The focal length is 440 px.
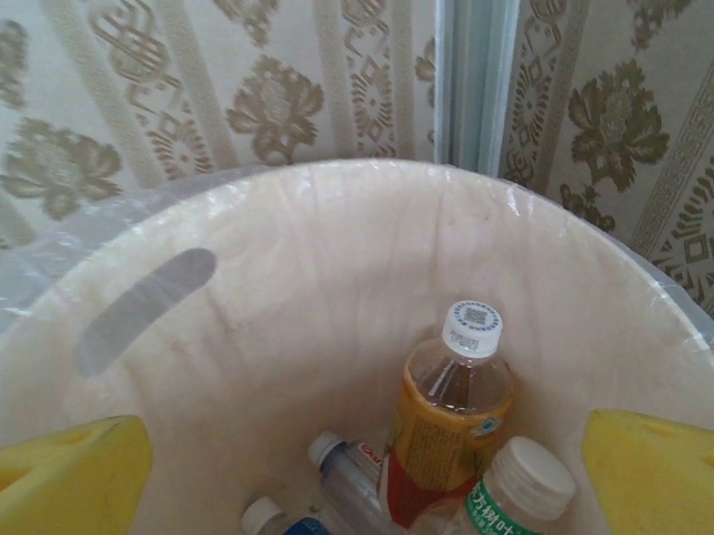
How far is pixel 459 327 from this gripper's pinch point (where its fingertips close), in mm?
151

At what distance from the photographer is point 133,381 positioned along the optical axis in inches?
9.19

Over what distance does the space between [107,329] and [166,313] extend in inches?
1.31

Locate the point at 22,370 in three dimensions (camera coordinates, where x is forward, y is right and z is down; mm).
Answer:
(175, -138, 42)

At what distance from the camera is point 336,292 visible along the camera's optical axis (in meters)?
0.298

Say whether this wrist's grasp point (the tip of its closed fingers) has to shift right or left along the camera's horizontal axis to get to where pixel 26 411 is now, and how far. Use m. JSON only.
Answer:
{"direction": "left", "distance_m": 0.138}

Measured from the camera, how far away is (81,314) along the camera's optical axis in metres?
0.201

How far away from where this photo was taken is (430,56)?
1.039ft

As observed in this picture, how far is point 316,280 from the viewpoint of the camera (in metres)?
0.289

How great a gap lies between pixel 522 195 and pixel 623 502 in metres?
0.142

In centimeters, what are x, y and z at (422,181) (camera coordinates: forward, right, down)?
(22.6, 3.2, -4.5)

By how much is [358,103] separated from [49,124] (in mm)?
196

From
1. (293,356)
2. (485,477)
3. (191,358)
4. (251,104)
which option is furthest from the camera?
(293,356)

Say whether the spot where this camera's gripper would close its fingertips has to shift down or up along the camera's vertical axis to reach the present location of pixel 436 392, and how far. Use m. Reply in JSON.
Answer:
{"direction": "down", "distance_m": 0.034}

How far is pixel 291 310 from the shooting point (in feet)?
0.980

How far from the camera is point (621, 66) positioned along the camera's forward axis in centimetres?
22.3

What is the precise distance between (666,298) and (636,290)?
1.2 centimetres

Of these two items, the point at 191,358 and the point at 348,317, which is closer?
the point at 191,358

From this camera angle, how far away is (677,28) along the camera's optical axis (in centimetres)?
19.1

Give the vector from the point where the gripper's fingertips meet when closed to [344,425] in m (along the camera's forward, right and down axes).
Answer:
(0.295, -0.016, 0.106)

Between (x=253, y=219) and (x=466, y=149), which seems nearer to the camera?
(x=253, y=219)

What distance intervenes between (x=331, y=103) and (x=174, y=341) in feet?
0.631

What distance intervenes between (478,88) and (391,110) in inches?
2.58

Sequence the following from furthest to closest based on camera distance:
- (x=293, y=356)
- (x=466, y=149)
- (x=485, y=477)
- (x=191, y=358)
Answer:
1. (x=466, y=149)
2. (x=293, y=356)
3. (x=191, y=358)
4. (x=485, y=477)

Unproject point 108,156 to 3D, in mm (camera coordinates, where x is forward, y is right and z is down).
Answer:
(274, -160, -70)

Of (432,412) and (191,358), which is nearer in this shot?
(432,412)

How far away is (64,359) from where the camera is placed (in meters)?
0.195
